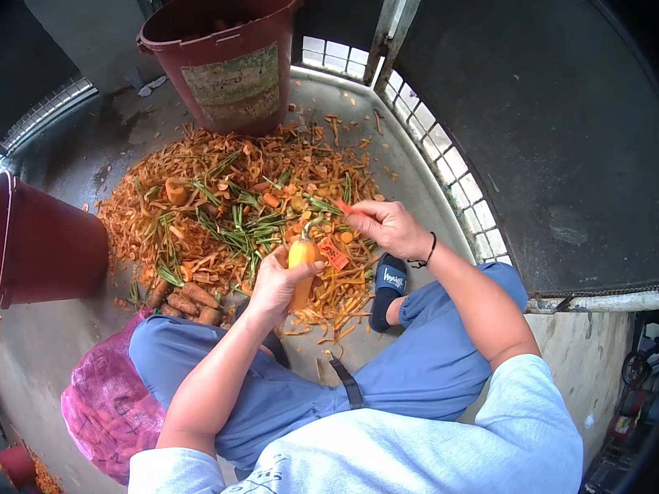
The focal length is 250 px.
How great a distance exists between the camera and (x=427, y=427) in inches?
9.14

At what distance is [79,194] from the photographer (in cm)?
72.3

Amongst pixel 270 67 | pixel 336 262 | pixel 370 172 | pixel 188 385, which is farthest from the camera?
pixel 370 172

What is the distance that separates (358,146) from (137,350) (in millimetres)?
924

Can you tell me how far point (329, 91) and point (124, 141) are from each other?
38.29 inches

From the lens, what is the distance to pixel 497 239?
3.066 ft

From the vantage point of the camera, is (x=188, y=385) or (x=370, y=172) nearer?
(x=188, y=385)

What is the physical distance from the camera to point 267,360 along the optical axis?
49.0 cm

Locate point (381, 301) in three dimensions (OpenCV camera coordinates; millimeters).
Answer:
(164, 166, 762)

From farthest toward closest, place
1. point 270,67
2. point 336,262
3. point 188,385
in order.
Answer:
point 336,262
point 270,67
point 188,385

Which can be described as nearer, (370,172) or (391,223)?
(391,223)

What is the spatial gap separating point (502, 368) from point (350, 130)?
0.924 meters

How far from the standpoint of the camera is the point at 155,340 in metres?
0.315

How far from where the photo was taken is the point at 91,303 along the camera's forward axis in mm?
676

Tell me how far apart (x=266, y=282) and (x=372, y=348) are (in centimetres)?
60.1

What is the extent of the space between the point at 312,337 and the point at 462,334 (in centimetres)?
51.2

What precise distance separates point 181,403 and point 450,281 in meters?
0.437

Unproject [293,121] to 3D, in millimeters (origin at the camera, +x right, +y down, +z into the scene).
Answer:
(-129, -477, 872)

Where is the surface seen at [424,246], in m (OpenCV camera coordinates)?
(0.135, -0.001, 0.344)

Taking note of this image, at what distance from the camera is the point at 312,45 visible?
0.993 metres

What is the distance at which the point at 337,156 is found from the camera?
0.892 metres

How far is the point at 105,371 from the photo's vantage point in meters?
0.526

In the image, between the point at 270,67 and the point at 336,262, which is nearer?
the point at 270,67
